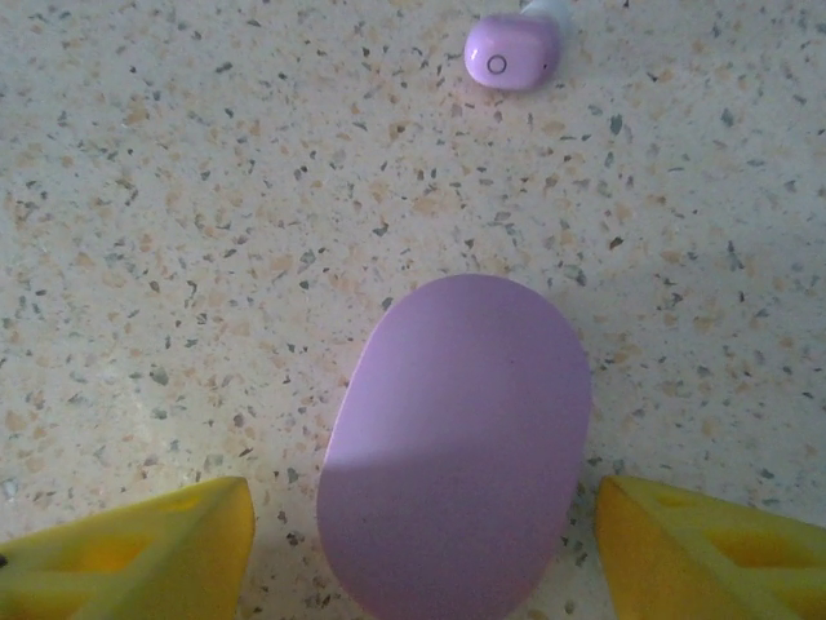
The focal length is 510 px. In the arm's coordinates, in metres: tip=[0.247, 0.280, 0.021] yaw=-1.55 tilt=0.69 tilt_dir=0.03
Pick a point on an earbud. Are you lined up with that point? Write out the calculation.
Earbud: pixel (511, 51)
Spot straight below the gripper: (422, 502)
Gap right in the picture ~ 0.021 m
Gap up in the picture ~ 0.095 m
Picture right, in the arm's axes = (cos(yaw), sin(yaw)) = (cos(-1.55), sin(-1.55)) = (0.021, -1.000)
Picture up, in the arm's axes = (-sin(yaw), cos(yaw)) = (1.000, 0.021)
Move = gap right * picture right + gap up * picture up = 0.021 * (0.021, -1.000) + 0.095 * (1.000, 0.021) = (0.095, -0.019) m
Goal = tip + move = (0.247, 0.280) + (0.095, -0.019) = (0.342, 0.261) m
Distance to move = sqrt(0.095**2 + (-0.019)**2) = 0.097 m
Lined up (within 0.02 m)? 0.097 >= 0.02, so no
